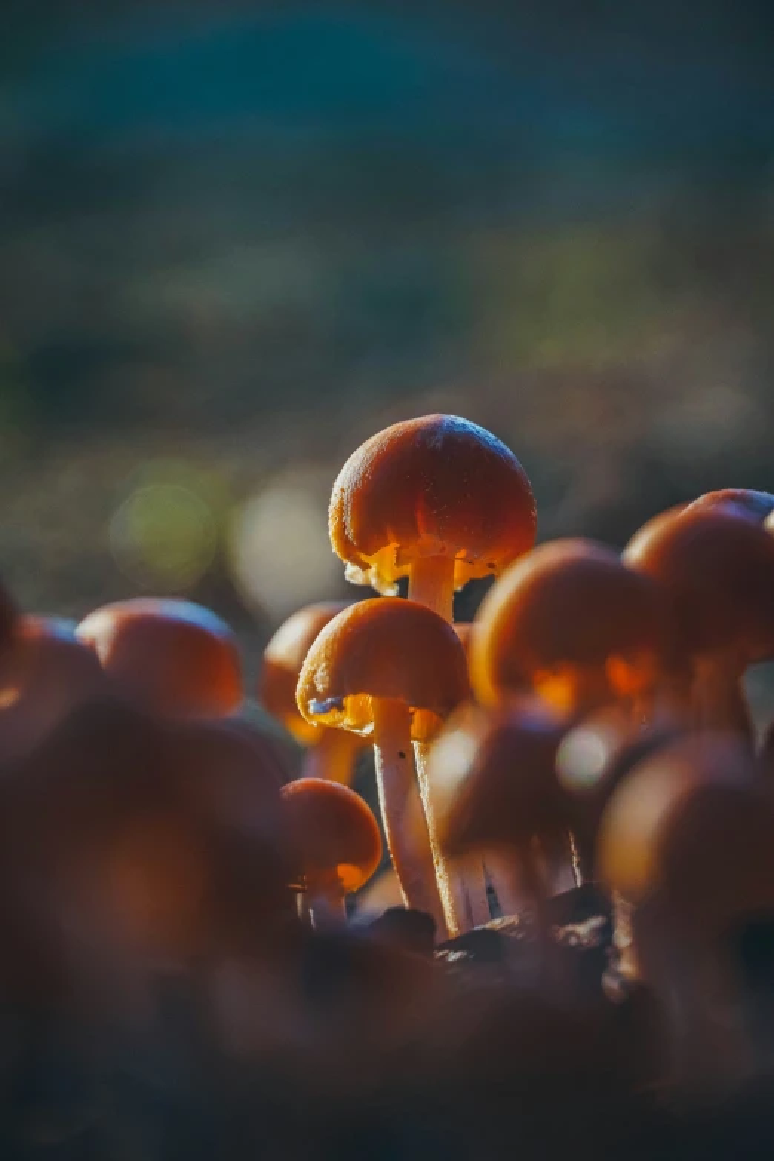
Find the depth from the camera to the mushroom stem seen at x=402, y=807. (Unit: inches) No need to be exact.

8 inches.

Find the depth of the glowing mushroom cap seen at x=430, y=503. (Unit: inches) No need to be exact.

8 inches.

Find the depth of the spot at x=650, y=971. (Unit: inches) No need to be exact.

6 inches.

